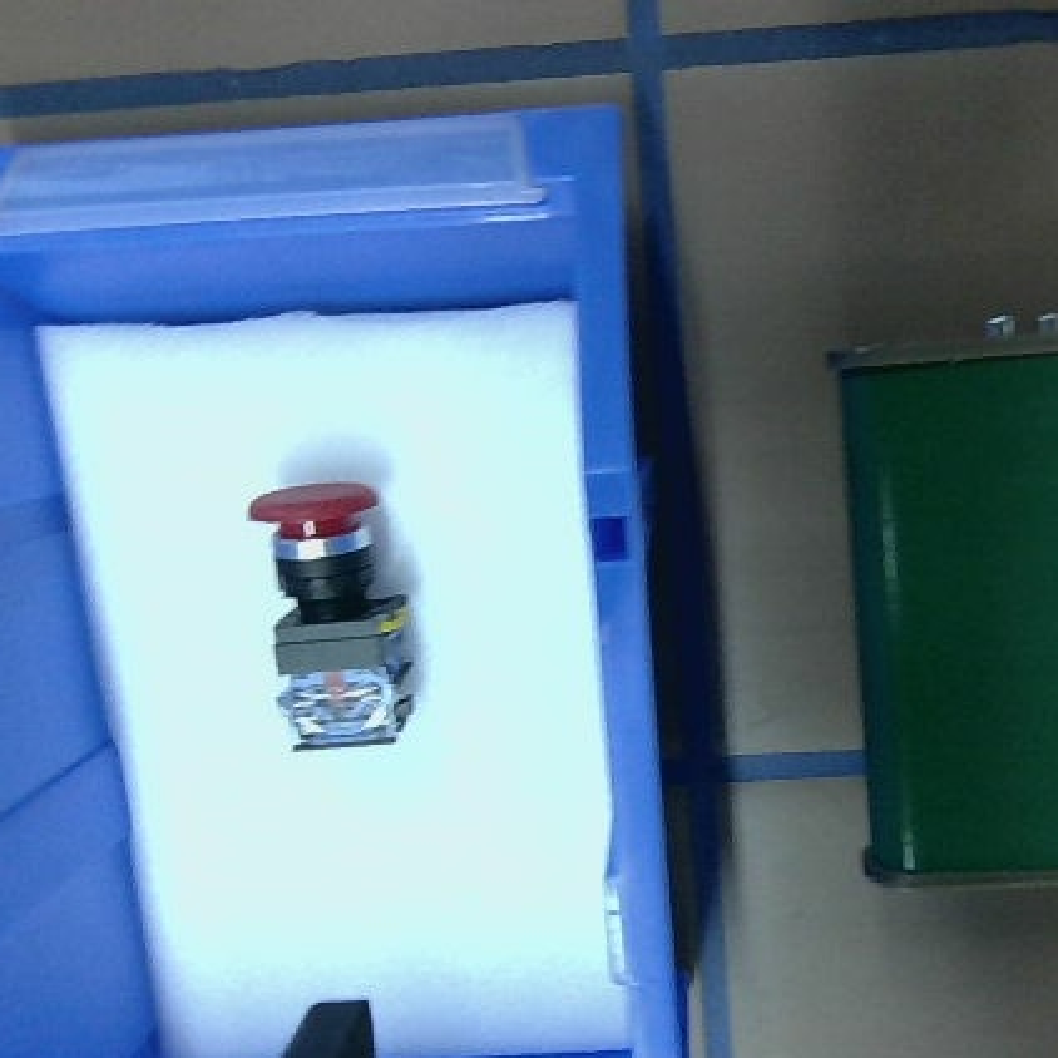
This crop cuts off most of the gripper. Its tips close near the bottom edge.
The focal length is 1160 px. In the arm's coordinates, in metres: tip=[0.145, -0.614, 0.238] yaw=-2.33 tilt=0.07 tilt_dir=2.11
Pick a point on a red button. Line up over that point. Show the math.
Red button: at (309, 512)
Spot straight below the gripper: (702, 646)
Error right in the image ≈ -0.115 m
Error up in the image ≈ 0.053 m
Image right, in the arm's axes = (cos(yaw), sin(yaw)) = (cos(-2.33), sin(-2.33)) = (-0.688, -0.725)
Image up, in the arm's axes = (-sin(yaw), cos(yaw)) = (0.725, -0.688)
Move = error right × image right + error up × image up = -0.115 × (-0.688, -0.725) + 0.053 × (0.725, -0.688) = (0.118, 0.047) m
Goal = tip + move = (0.145, -0.614) + (0.118, 0.047) = (0.263, -0.567) m
Length of the move = √(0.118² + 0.047²) = 0.127 m
Already lined up (within 0.02 m)? 0.127 ≥ 0.02, so no
